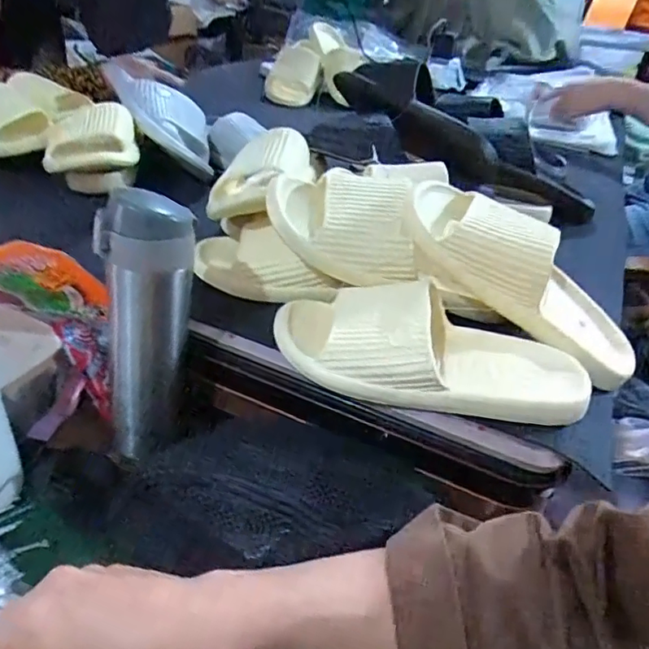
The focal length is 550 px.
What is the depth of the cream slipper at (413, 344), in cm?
45.0
